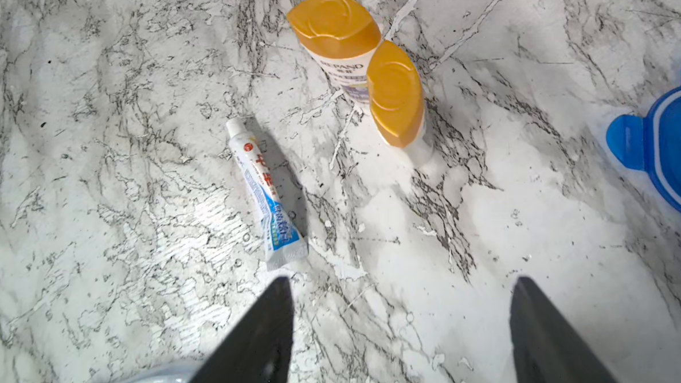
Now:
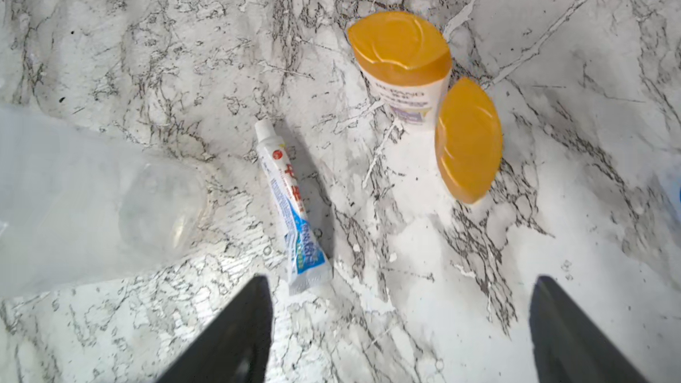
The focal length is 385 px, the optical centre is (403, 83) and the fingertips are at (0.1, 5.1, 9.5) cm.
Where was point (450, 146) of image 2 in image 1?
[378, 99]
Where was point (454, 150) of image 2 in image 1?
[382, 102]
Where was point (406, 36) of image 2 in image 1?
[336, 13]
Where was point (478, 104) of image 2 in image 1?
[397, 60]
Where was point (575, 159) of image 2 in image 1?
[516, 119]
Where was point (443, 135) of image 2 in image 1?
[373, 90]
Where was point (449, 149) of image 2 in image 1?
[378, 102]
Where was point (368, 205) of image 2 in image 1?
[335, 184]
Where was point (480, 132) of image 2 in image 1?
[400, 82]
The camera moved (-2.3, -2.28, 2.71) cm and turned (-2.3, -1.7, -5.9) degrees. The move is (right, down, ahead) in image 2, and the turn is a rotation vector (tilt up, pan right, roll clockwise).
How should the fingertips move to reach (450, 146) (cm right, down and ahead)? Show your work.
Same point in image 1: (378, 99)
Lens distortion: small
Without the rotation = (378, 99) rotated by (2.3, 1.7, 5.9) degrees = (389, 81)
Parallax in y = 81 - 146 = -65 px
Pixels from centre = 81 - 83 = -2 px
Depth = (focal length · move down - pixels from centre · move ahead) / parallax = (385 · (-2.28) - (-2) · 2.71) / (-65) = (-877.8 - (-5.42)) / (-65) = -872.38 / (-65) = 13.4 cm
Right of the camera ≈ 1.6 cm
Down from the camera ≈ 2.0 cm
From the fingertips = (right, down, depth) - fingertips = (1.6, 2.0, 13.4) - (0.1, 5.1, 9.5) = (1.5, -3.1, 3.9) cm
Would closing now pinch that exact spot? no
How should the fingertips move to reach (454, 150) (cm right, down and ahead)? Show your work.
Same point in image 1: (382, 102)
Lens distortion: small
Without the rotation = (382, 102) rotated by (2.3, 1.7, 5.9) degrees = (392, 85)
Parallax in y = 85 - 150 = -65 px
Pixels from centre = 85 - 83 = 2 px
Depth = (focal length · move down - pixels from centre · move ahead) / parallax = (385 · (-2.28) - 2 · 2.71) / (-65) = (-877.8 - 5.42) / (-65) = -883.22 / (-65) = 13.6 cm
Right of the camera ≈ 1.8 cm
Down from the camera ≈ 2.2 cm
From the fingertips = (right, down, depth) - fingertips = (1.8, 2.2, 13.6) - (0.1, 5.1, 9.5) = (1.7, -2.9, 4.1) cm
Would closing now pinch that exact spot? no
